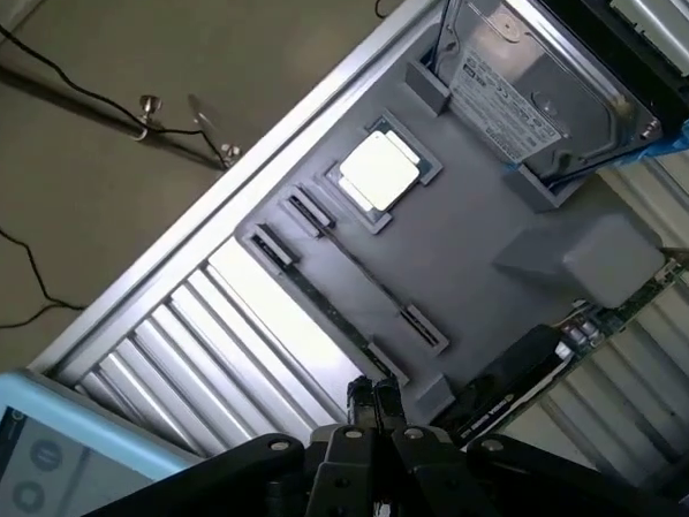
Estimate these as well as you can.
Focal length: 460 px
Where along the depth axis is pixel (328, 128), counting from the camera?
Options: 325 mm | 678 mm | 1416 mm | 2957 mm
325 mm
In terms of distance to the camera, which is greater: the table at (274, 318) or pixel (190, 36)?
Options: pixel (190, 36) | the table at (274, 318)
pixel (190, 36)
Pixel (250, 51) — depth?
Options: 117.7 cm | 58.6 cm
117.7 cm
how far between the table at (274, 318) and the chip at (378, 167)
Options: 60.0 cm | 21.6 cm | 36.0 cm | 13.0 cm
13.0 cm
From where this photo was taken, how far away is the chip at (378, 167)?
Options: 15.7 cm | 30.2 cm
30.2 cm
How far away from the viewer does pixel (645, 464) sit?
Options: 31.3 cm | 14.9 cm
31.3 cm
